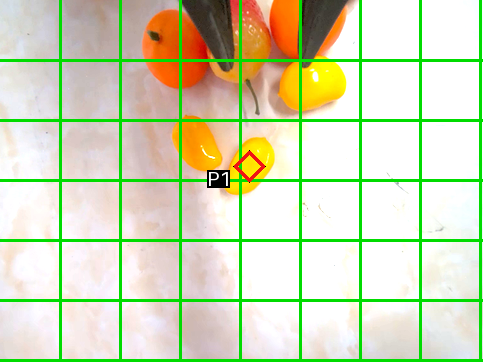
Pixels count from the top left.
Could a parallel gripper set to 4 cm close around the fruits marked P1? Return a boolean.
True

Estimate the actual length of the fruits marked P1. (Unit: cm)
Estimated 3.9 cm.

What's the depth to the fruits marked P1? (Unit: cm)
Around 12.9 cm.

